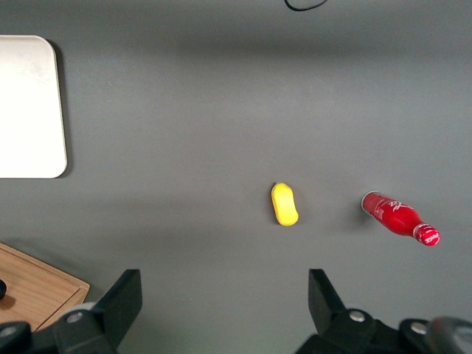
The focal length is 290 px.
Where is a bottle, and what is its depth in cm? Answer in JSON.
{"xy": [394, 214], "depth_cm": 47.1}
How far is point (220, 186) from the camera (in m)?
0.58
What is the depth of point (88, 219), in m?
0.59
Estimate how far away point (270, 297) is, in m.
0.62
